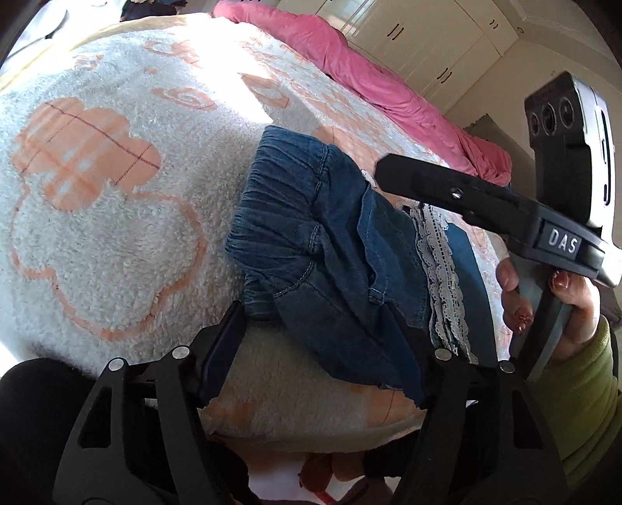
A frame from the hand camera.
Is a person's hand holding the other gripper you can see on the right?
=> Yes, a hand is holding it.
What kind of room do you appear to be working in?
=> It appears to be a bedroom, with a bed and pale cupboards behind it.
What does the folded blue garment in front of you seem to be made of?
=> It seems to be made of denim, with some pale lace trim.
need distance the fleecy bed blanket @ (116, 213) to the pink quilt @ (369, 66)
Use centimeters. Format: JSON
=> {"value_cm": 93.5}
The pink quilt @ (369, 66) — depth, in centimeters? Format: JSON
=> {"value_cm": 68.0}
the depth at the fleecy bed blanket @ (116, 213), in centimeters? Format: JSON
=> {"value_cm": 9.5}
